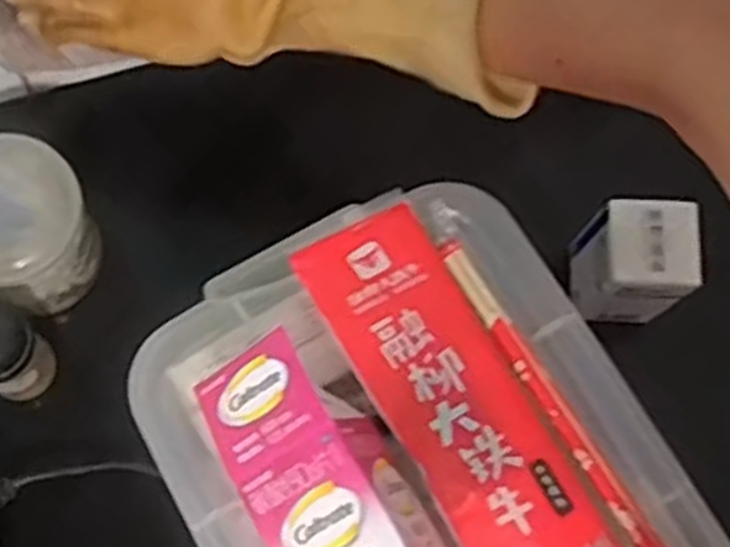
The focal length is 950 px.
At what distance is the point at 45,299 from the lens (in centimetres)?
57.7

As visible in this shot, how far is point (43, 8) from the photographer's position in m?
0.518

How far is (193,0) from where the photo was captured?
0.499 metres

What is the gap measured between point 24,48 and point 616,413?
390 mm

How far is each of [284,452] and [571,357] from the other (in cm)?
14.2

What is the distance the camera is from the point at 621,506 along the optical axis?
39.9 centimetres

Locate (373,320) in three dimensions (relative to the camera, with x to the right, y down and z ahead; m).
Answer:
(0.003, 0.021, 0.409)

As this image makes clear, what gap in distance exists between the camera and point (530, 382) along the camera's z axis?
0.414 m

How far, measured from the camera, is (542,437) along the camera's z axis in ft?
1.313

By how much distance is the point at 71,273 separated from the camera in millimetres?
565

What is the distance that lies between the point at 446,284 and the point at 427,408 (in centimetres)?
5.7

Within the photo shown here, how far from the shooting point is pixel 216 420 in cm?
37.3

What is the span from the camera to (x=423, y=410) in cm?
39.6

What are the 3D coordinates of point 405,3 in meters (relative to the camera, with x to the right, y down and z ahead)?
(0.016, -0.117, 0.433)

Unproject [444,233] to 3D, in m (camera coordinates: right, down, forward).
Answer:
(0.034, -0.017, 0.433)

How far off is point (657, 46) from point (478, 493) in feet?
0.591

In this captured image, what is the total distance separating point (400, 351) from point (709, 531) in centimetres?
15.0
